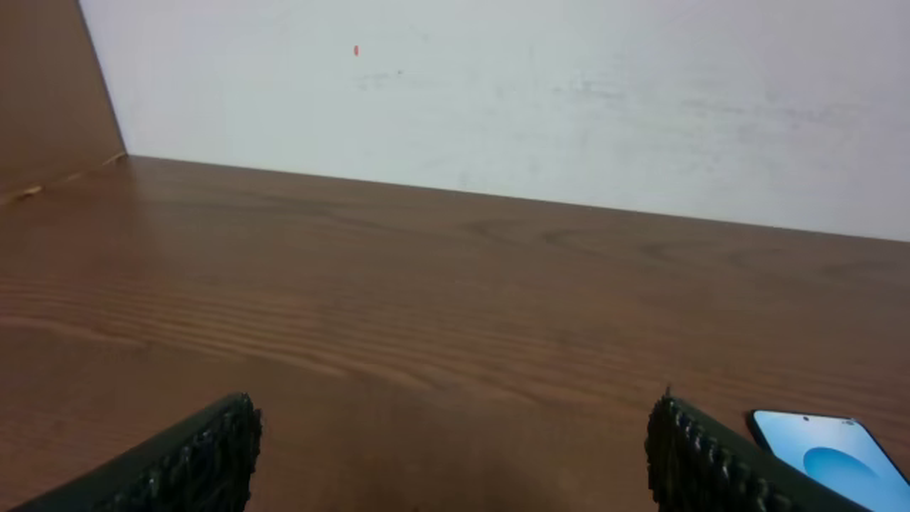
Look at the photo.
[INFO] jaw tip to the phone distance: 322 mm.
